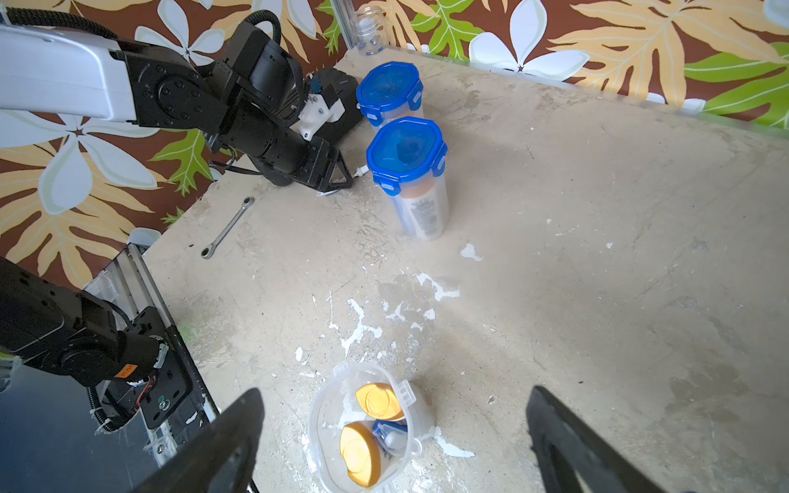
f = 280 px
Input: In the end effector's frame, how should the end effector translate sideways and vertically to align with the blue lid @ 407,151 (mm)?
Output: 13 mm right, 39 mm up.
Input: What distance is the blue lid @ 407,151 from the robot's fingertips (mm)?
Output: 252 mm.
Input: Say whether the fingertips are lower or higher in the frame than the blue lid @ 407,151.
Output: Lower.
